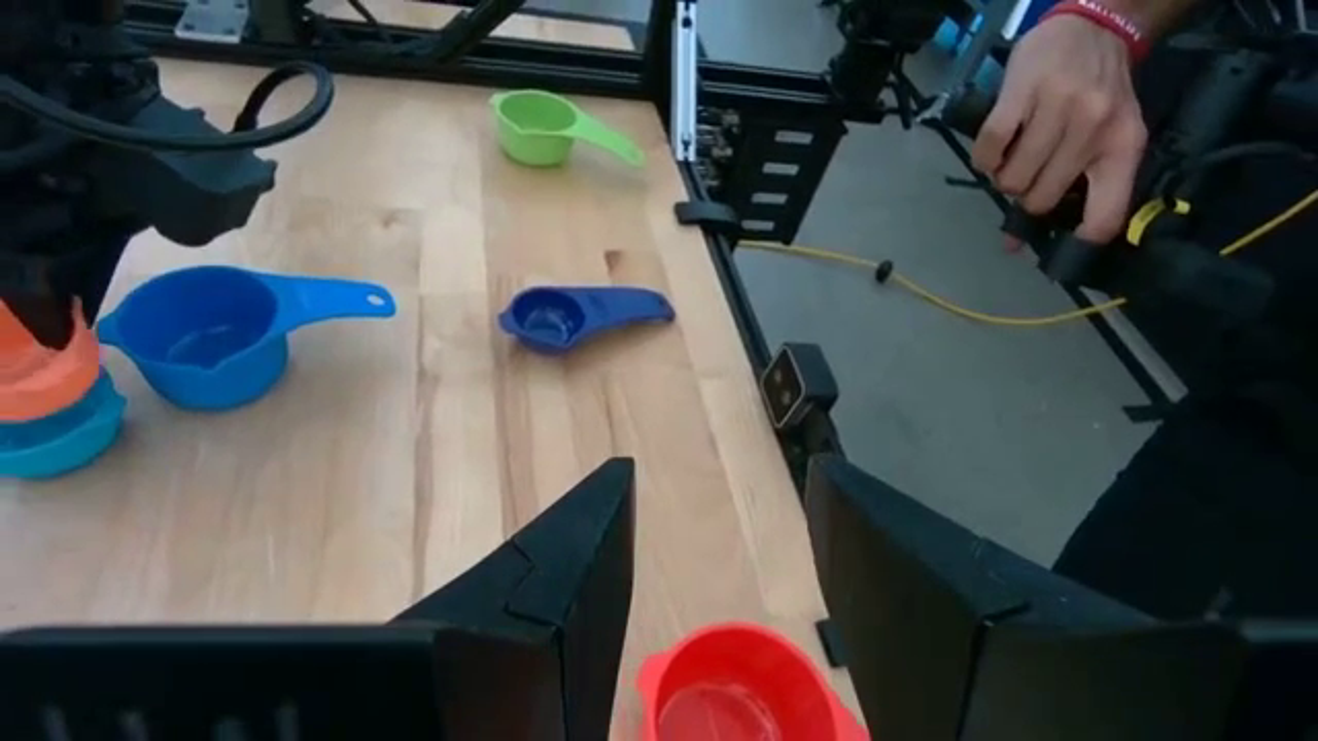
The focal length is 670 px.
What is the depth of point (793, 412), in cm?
42.9
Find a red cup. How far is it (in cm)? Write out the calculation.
Position in the image: (734, 688)
Edges: (639, 682), (826, 682)
Size in the image = 826 - 639 = 187 px
True size ≈ 8.5 cm
Depth = focal length * true size / size in the image = 670 * 8.5 / 187 = 30.5 cm
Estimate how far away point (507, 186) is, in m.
0.569
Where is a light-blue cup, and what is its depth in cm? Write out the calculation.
Position in the image: (198, 326)
Edges: (214, 266), (281, 375)
Size in the image = sqrt((281 - 214)^2 + (375 - 266)^2) = 128 px
True size ≈ 7.5 cm
Depth = focal length * true size / size in the image = 670 * 7.5 / 128 = 39.3 cm
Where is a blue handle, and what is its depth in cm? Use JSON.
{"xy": [318, 299], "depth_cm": 38.9}
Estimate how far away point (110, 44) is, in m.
0.260
